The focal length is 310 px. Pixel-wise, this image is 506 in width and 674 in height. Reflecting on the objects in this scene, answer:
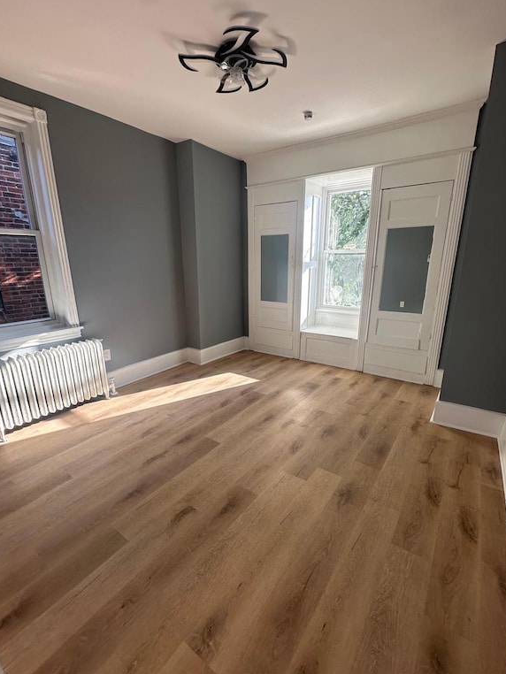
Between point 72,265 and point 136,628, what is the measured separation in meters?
2.75

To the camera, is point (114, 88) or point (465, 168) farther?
point (465, 168)

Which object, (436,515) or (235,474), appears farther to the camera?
(235,474)

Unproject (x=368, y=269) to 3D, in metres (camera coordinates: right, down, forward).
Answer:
(1.32, -0.76, 3.58)

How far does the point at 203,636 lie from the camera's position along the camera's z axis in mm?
1117

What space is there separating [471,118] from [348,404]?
2.79 metres

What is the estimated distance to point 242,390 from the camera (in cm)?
329

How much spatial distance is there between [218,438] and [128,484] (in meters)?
0.72

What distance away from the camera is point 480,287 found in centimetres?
227

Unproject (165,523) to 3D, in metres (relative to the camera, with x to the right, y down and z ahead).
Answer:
(-0.47, 1.00, 1.62)

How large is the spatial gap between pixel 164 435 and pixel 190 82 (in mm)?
2726

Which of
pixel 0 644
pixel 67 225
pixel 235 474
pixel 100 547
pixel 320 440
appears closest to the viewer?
pixel 0 644

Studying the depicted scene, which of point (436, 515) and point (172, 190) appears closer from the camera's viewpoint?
point (436, 515)

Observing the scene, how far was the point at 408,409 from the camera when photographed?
286 centimetres

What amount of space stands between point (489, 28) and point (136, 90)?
7.94 ft

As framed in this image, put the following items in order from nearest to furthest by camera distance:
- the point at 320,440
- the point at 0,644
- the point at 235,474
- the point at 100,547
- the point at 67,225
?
the point at 0,644 < the point at 100,547 < the point at 235,474 < the point at 320,440 < the point at 67,225

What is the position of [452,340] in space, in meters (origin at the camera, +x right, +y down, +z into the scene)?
(1.55, 0.03, 2.43)

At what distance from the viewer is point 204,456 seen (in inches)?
85.7

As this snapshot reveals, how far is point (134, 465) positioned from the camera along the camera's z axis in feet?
6.84

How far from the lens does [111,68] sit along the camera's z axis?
2.22 m

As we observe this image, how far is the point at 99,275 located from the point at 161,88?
1680mm

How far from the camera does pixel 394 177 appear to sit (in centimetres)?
329

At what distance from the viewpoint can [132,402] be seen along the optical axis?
304 centimetres
